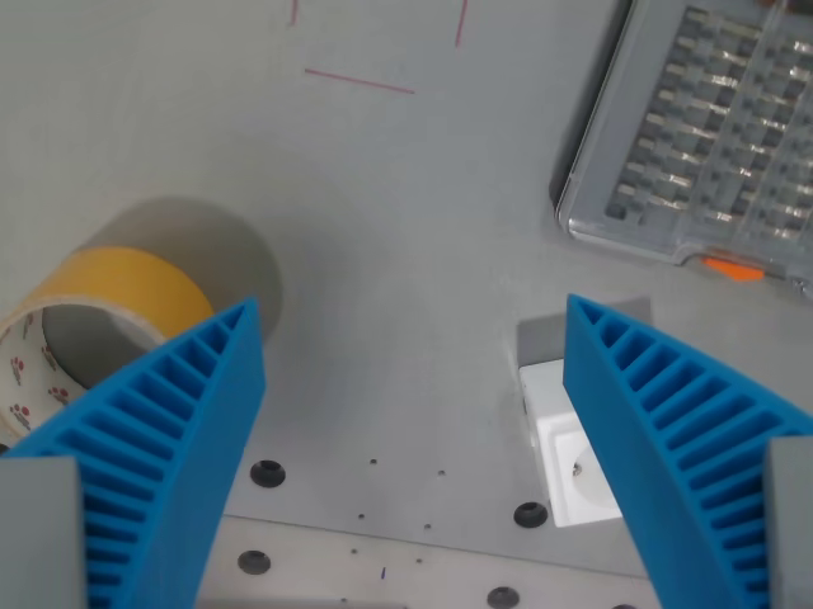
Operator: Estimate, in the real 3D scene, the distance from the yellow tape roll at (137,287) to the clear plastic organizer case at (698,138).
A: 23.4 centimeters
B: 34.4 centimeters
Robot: A
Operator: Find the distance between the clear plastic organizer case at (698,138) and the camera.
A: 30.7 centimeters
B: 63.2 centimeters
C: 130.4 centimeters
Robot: A
